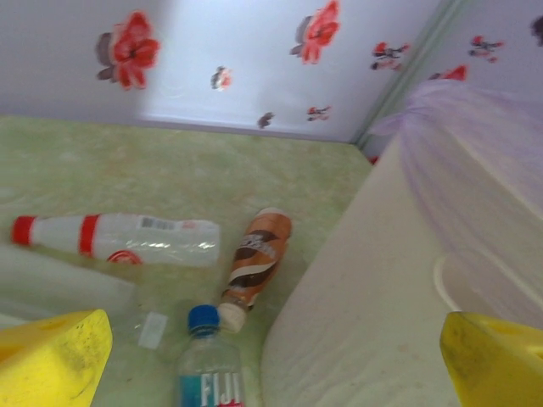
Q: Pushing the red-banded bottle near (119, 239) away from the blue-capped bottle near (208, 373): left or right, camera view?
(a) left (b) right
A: a
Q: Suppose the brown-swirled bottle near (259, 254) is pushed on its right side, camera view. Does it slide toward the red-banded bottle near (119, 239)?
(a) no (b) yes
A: b
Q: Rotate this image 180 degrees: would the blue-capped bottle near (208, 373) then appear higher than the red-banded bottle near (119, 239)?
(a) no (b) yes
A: b
